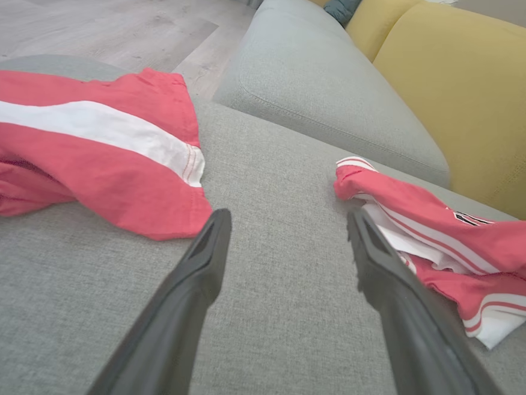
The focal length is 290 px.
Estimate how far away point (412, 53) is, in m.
1.13
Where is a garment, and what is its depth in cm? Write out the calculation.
Pixel: (518, 270)
Edges: (474, 336), (505, 221)
Size in pixels = √((505 - 474)² + (336 - 221)²) = 119 px
Actual size ≈ 9.7 cm
Depth = focal length · actual size / size in pixels = 290 · 9.7 / 119 = 23.6 cm
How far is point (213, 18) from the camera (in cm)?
217.2
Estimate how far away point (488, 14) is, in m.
1.25
